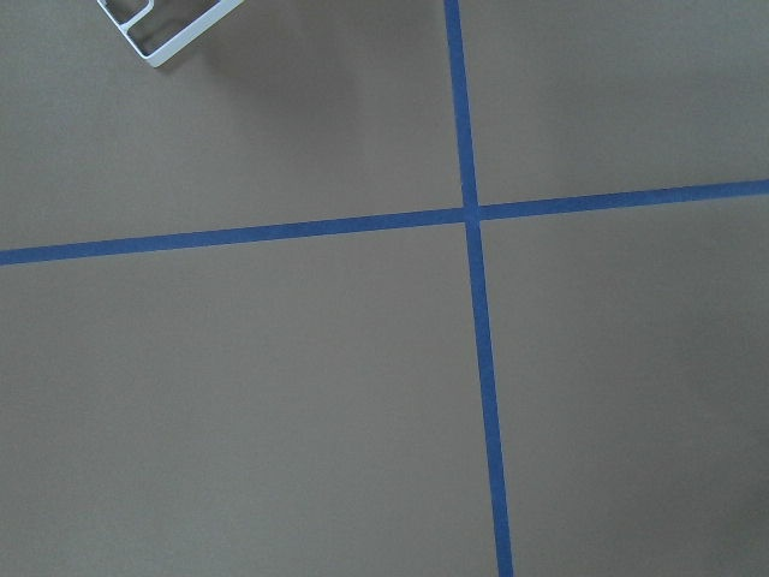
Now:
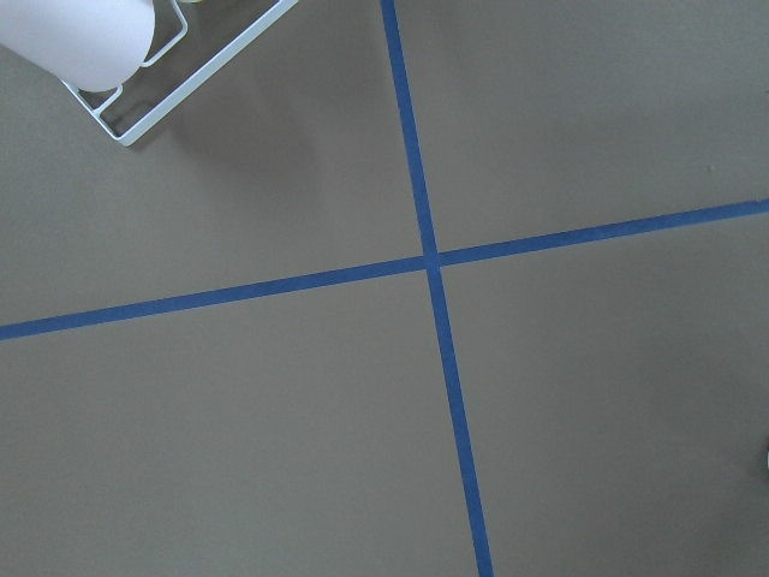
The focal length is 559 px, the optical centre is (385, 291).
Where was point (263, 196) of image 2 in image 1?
[298, 132]
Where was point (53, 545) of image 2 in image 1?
[58, 479]
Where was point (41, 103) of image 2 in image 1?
[65, 14]
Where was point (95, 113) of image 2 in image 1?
[123, 29]
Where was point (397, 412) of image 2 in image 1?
[423, 369]
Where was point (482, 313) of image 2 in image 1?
[520, 272]
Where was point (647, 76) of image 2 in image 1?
[716, 32]
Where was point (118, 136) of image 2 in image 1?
[146, 55]
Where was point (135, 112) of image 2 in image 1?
[165, 30]
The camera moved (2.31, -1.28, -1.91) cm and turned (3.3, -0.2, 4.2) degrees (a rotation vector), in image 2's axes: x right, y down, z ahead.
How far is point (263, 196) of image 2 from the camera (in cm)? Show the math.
Match in image 1: (298, 132)
Lens distortion: small
Corrected for the turn = (298, 132) rotated by (-3.3, 0.2, -4.2) degrees = (291, 173)
Disparity in x = 291 − 263 = 28 px
Pixels from centre = 291 − 385 = -94 px
Depth = (focal length × move right − pixels from centre × move ahead) ÷ disparity = (559 × 2.31 − (-94) × (-1.91)) ÷ 28 = (1291.29 − 179.54) ÷ 28 = 1111.75 ÷ 28 = 39.7 cm
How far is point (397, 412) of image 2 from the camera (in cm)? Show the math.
Match in image 1: (423, 369)
Lens distortion: small
Corrected for the turn = (423, 369) rotated by (-3.3, 0.2, -4.2) degrees = (432, 399)
Disparity in x = 432 − 397 = 35 px
Pixels from centre = 432 − 385 = 47 px
Depth = (focal length × move right − pixels from centre × move ahead) ÷ disparity = (559 × 2.31 − 47 × (-1.91)) ÷ 35 = (1291.29 − (-89.77)) ÷ 35 = 1381.06 ÷ 35 = 39.5 cm
